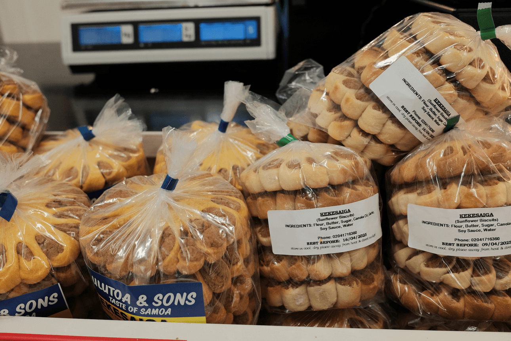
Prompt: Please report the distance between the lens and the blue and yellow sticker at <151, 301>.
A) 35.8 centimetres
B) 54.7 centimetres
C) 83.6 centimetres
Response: A) 35.8 centimetres

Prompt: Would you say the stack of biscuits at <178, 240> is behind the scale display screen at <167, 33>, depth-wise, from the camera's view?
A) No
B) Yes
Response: A) No

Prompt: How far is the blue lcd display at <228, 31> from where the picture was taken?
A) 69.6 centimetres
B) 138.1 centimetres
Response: A) 69.6 centimetres

